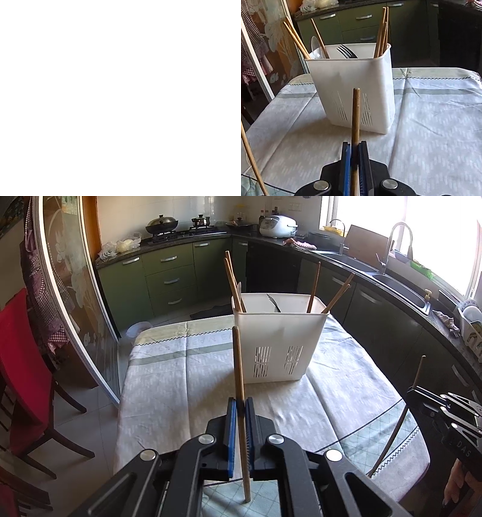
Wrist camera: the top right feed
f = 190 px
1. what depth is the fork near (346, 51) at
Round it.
Roughly 33 cm.
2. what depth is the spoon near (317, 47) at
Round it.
Roughly 34 cm.
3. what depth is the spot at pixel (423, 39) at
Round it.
Roughly 181 cm.
